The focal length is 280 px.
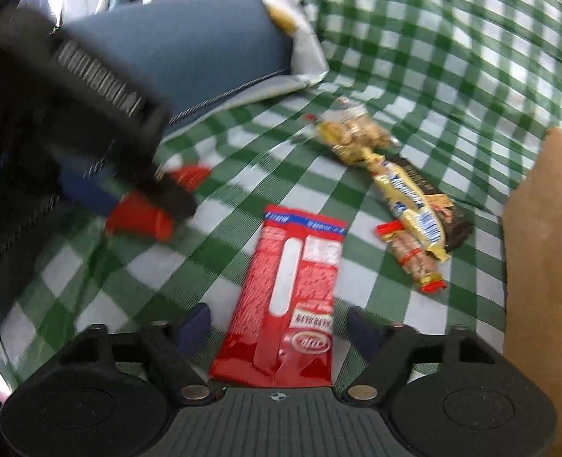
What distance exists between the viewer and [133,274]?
17.6 cm

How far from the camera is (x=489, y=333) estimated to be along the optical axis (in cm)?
16.4

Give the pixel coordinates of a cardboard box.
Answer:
[544,273]

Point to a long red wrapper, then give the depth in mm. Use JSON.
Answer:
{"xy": [293, 292], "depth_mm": 168}

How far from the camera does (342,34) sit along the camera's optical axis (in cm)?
41.3

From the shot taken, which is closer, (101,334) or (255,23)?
(101,334)

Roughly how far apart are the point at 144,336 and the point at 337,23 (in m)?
0.53

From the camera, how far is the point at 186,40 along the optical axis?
0.780 ft

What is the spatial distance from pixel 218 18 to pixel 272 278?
0.31m

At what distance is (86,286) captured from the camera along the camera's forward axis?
5.67 inches

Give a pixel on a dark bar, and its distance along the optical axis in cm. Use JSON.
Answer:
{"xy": [434, 193], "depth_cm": 25.2}

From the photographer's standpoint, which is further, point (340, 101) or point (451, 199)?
point (340, 101)

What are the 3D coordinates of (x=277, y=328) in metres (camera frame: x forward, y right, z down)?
(0.152, -0.002, 0.056)

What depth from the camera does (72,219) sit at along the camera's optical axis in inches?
7.00

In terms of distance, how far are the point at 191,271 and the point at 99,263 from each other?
0.06 metres

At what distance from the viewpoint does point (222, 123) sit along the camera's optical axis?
0.30m

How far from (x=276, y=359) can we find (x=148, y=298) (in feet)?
0.30

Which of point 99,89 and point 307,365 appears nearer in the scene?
point 99,89

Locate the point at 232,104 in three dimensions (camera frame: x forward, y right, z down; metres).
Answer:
(0.325, -0.059, -0.154)

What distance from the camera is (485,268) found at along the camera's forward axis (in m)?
0.21

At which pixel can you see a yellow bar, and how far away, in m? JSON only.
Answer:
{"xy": [407, 205], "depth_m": 0.224}

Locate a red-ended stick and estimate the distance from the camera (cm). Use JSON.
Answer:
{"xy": [411, 256], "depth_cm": 20.0}
